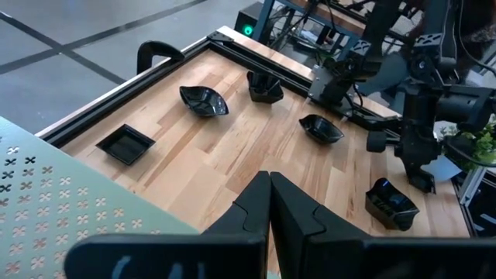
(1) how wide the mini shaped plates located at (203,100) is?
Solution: 8.2 centimetres
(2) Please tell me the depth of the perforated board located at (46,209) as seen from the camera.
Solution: 17.0 centimetres
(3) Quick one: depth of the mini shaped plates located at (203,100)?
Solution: 51.2 centimetres
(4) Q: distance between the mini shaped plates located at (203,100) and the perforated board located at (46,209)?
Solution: 36.9 centimetres
